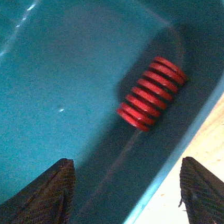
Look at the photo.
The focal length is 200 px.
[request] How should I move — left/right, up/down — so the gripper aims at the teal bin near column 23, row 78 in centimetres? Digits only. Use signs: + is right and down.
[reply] (-9.0, -1.0)
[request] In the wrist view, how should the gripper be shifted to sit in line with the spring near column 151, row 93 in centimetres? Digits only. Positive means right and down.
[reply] (1.6, -0.9)
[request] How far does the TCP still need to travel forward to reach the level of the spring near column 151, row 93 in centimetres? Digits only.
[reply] 6.2
